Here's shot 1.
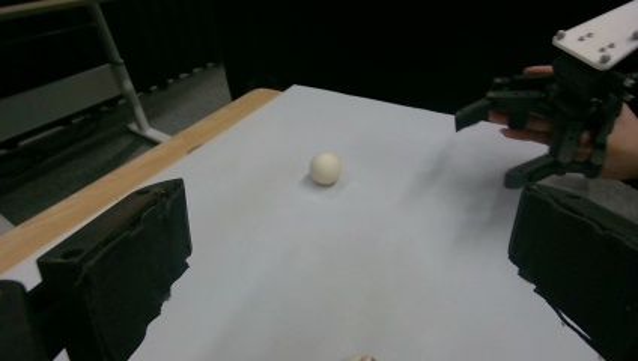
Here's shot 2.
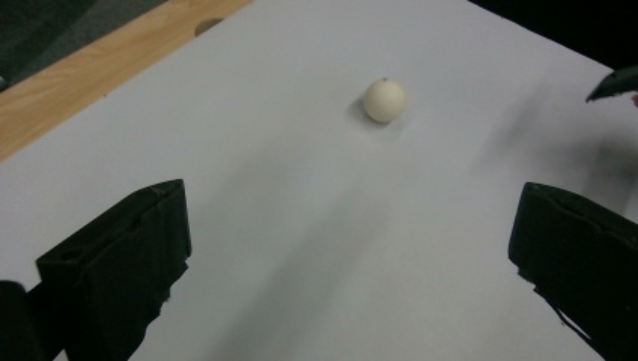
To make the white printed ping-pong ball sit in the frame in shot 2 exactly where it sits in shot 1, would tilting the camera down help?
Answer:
no
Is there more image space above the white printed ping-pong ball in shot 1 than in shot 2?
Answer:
yes
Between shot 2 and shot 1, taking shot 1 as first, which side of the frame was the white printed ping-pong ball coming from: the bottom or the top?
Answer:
the bottom
